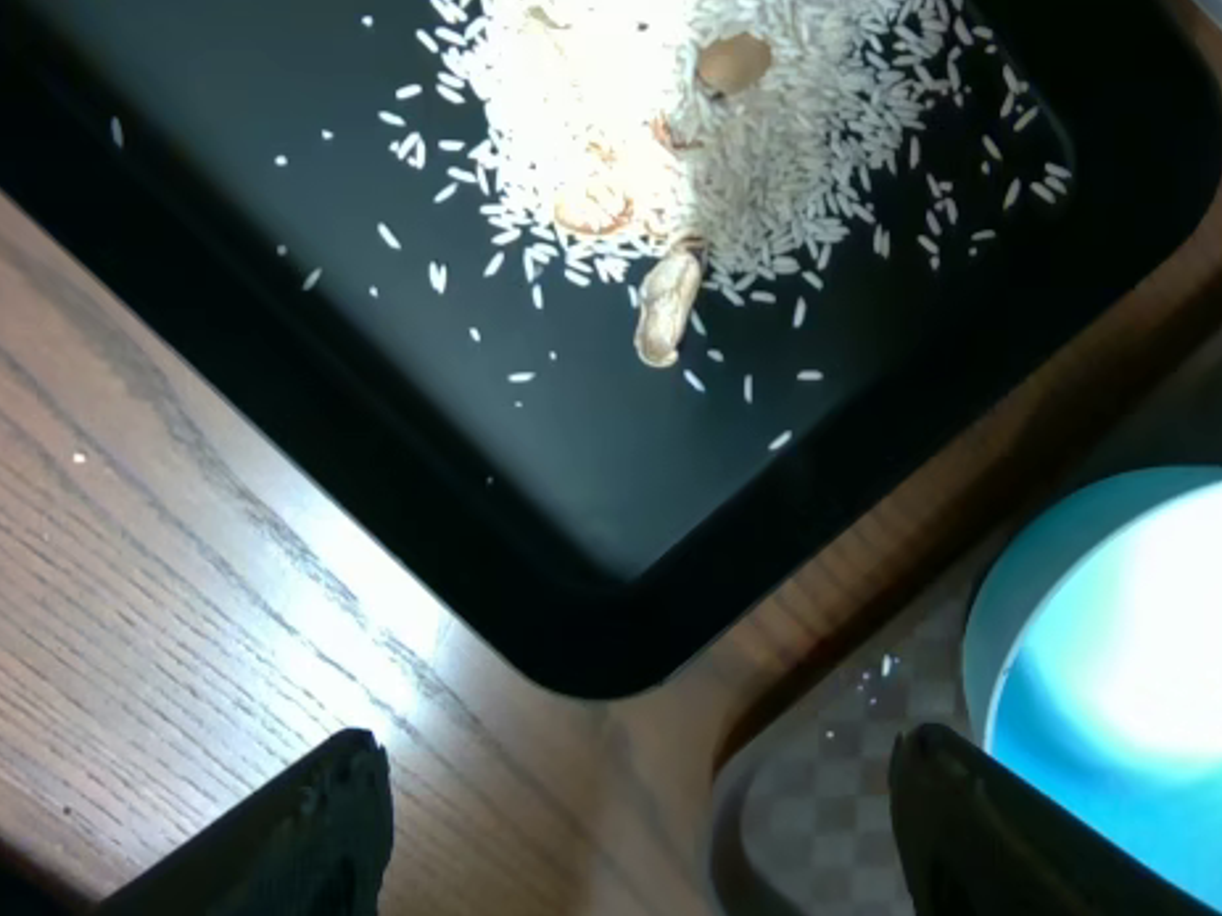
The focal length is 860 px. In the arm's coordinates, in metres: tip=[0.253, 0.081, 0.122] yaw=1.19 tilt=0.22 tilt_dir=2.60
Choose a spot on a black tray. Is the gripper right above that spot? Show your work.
Black tray: at (595, 510)
Where the gripper would land: (614, 477)
Gap right in the picture ≈ -0.005 m
Gap up in the picture ≈ -0.009 m
Picture right, in the arm's axes = (cos(yaw), sin(yaw)) = (cos(1.19), sin(1.19)) = (0.372, 0.928)
Picture up, in the arm's axes = (-sin(yaw), cos(yaw)) = (-0.928, 0.372)
Move = gap right * picture right + gap up * picture up = -0.005 * (0.372, 0.928) + (-0.009) * (-0.928, 0.372) = (0.006, -0.008) m
Goal = tip + move = (0.253, 0.081) + (0.006, -0.008) = (0.259, 0.073) m
Length of the move = sqrt(0.006^2 + (-0.008)^2) = 0.010 m
Lined up (within 0.02 m)? 0.010 < 0.02, so yes
